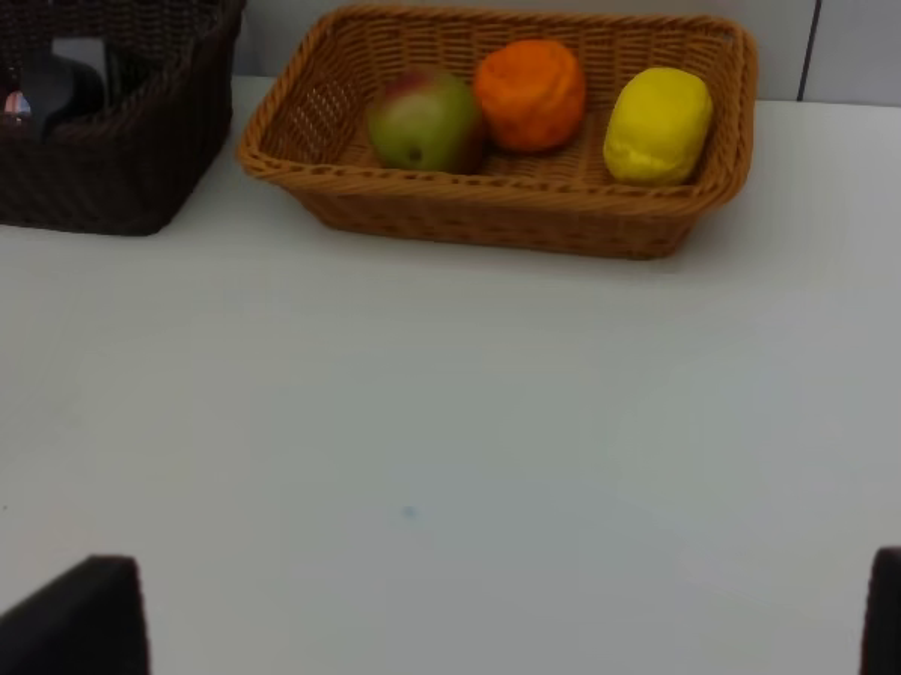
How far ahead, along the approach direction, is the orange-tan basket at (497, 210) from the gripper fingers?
~415 mm
